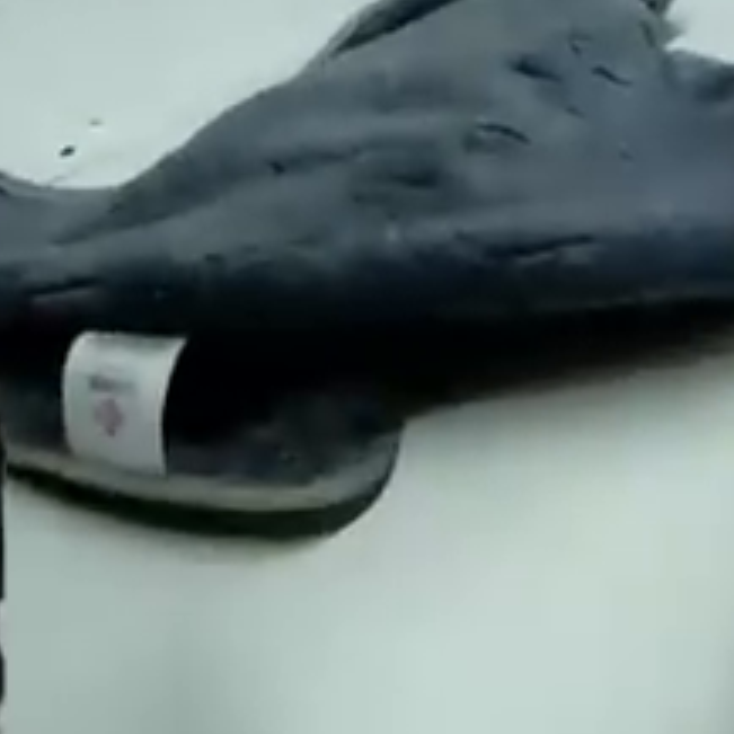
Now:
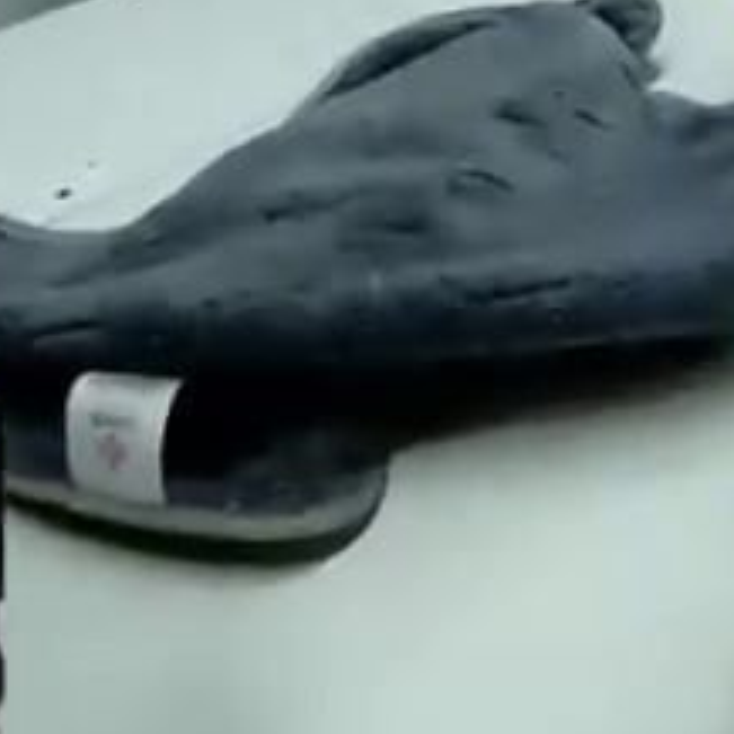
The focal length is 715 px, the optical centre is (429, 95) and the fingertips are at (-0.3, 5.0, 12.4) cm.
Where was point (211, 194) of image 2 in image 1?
[217, 147]
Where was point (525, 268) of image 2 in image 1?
[546, 224]
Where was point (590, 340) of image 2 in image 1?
[615, 300]
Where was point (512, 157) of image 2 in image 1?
[529, 111]
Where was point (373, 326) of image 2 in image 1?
[387, 282]
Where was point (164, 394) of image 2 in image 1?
[166, 354]
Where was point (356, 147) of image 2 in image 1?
[368, 100]
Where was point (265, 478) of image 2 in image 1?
[271, 445]
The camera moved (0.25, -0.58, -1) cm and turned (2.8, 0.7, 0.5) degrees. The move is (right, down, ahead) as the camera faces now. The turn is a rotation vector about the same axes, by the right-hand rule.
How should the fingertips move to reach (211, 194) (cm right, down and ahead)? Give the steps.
Same point in image 1: (217, 147)
Lens distortion: too large to triangulate
Estimated depth ≈ 24.9 cm
Right of the camera ≈ -7.9 cm
Down from the camera ≈ 3.6 cm
From the fingertips = (right, down, depth) - fingertips = (-7.9, 3.6, 24.9) - (-0.3, 5.0, 12.4) = (-7.6, -1.4, 12.5) cm
Between the fingers? no
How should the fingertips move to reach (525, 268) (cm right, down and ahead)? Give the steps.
Same point in image 1: (546, 224)
Lens distortion: small
Corrected for the turn = (546, 224) rotated by (-2.8, -0.7, -0.5) degrees = (539, 259)
Parallax in x = 539 - 525 = 14 px
Pixels from centre = 539 - 429 = 110 px
Depth = (focal length * move right - pixels from centre * move ahead) / parallax = (715 * 0.25 - 110 * (-1)) / 14 = (178.75 - (-110)) / 14 = 288.75 / 14 = 20.6 cm
Right of the camera = (x - centre x) * depth / focal length = (525 - 429) * 20.6 / 715 = 2.8 cm
Down from the camera = (y - centre y) * depth / focal length = (268 - 95) * 20.6 / 715 = 5.0 cm
From the fingertips = (right, down, depth) - fingertips = (2.8, 5.0, 20.6) - (-0.3, 5.0, 12.4) = (3.1, 0.0, 8.2) cm
Between the fingers? no
